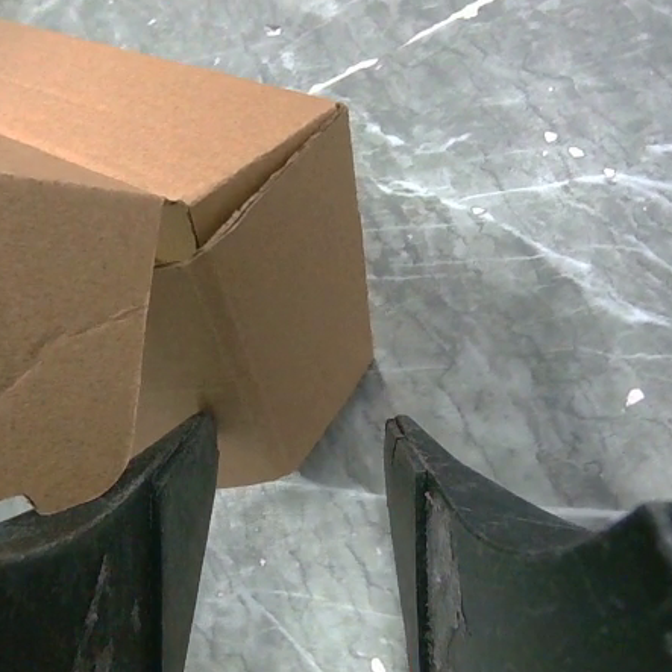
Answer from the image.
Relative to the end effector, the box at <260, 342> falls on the left.
